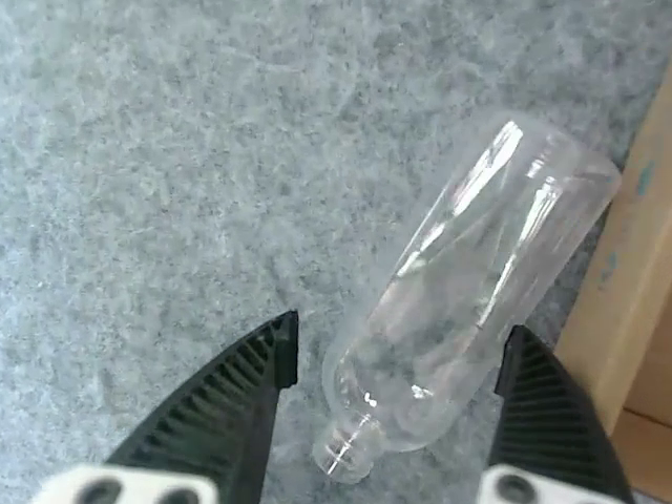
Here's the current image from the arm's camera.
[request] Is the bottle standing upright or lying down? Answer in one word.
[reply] Lying
[request] How far does the camera sit from the cardboard box seen at 622,285, in centimeters? Just the number.
[reply] 10.5
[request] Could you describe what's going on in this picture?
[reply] A clear, empty-looking bottle lies on a mottled grey surface, with two black ribbed gripper fingers reaching in from the bottom of the view. Along the right side is the edge of something brown that looks like cardboard.
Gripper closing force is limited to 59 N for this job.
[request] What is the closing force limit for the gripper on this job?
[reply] 59 N
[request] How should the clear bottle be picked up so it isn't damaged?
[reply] Gently, without squeezing hard
